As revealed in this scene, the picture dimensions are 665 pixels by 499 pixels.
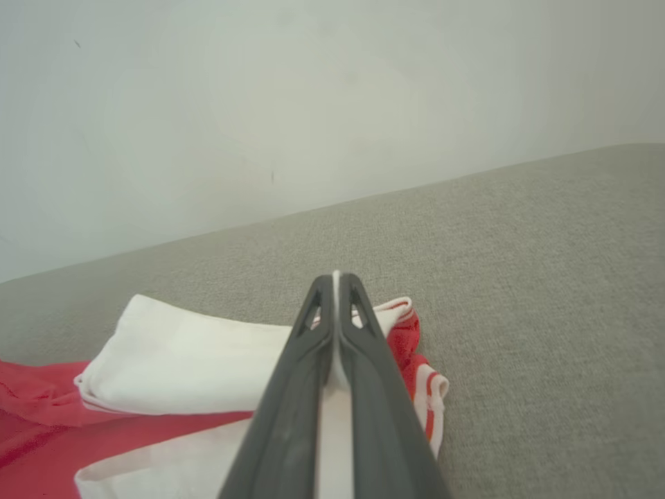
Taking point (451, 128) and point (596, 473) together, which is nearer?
point (596, 473)

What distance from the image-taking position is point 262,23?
1.464ft

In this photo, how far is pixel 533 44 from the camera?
0.413 meters

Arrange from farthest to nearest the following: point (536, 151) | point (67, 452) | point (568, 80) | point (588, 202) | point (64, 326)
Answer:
point (536, 151)
point (568, 80)
point (64, 326)
point (588, 202)
point (67, 452)

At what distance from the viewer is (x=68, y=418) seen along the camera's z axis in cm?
19.6

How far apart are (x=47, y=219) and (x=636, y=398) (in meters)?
0.843

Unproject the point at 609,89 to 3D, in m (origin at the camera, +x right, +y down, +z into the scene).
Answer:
(0.354, -0.206, 0.421)

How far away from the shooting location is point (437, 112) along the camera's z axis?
1.532 ft

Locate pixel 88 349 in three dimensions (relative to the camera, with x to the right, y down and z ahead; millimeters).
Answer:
(-192, 79, 267)

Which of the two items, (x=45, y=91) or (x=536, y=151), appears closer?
(x=536, y=151)

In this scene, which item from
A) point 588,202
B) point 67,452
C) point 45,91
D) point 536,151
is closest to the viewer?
point 67,452

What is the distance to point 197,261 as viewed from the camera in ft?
1.157

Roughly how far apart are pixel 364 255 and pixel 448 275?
0.070m

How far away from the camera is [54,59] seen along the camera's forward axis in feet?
1.642

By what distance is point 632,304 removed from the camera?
0.162m

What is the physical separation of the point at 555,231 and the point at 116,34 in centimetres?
57.5

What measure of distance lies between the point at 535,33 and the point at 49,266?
3.025 feet

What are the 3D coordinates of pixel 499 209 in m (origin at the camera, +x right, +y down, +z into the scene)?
(0.136, -0.033, 0.272)

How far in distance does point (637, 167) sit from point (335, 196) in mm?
372

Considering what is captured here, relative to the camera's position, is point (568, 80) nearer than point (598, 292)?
No

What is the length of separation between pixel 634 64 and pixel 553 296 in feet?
1.386

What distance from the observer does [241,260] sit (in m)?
0.320

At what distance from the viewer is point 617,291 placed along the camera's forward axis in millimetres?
172
